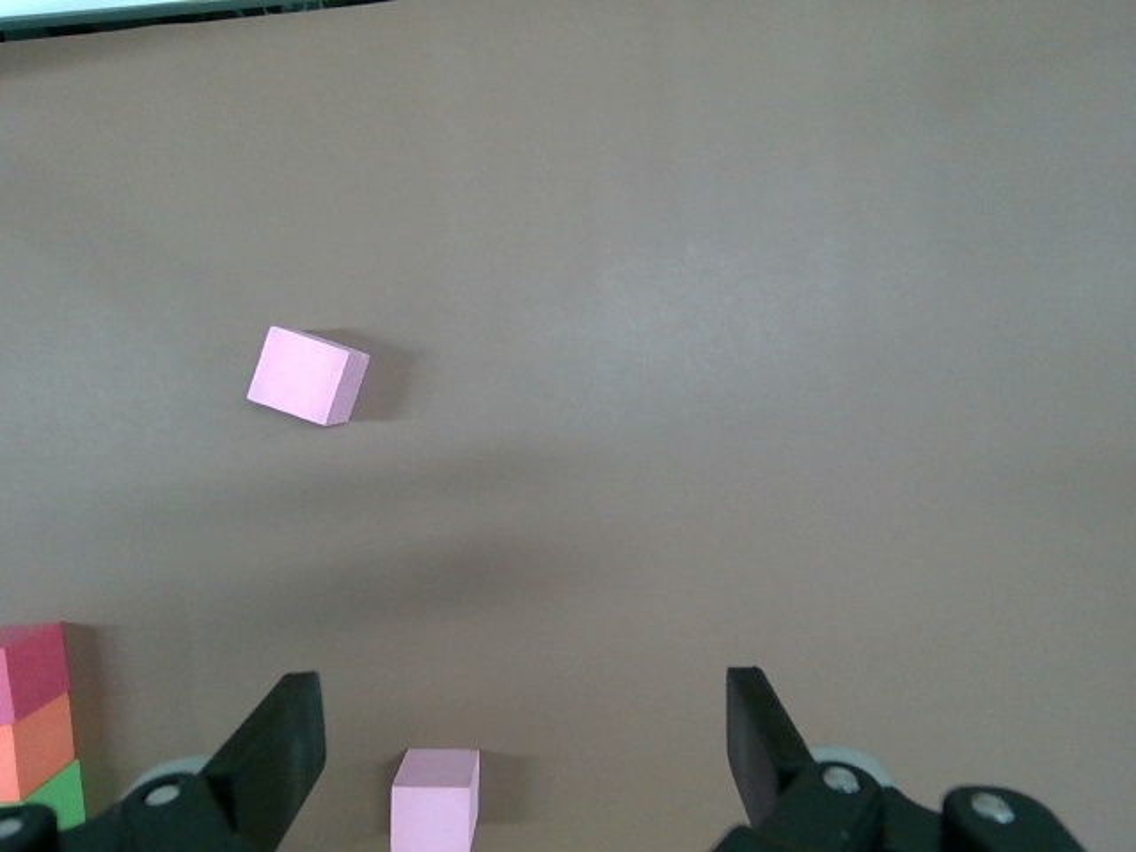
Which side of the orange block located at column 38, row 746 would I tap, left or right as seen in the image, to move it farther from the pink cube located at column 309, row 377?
right

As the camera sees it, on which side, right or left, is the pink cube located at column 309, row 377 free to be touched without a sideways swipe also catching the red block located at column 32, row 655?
right

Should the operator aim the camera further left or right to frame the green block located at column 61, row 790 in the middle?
left

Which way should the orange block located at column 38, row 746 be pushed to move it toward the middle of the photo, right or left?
right

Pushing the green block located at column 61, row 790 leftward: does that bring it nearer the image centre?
no

